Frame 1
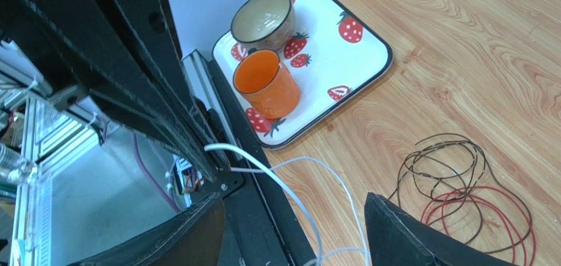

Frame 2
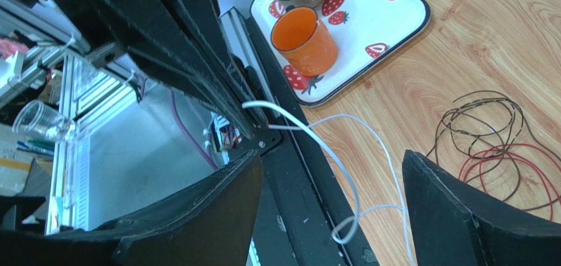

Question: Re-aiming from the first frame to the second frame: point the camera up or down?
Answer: Down.

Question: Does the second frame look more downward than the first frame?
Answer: Yes.

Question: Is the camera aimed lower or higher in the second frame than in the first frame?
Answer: Lower.

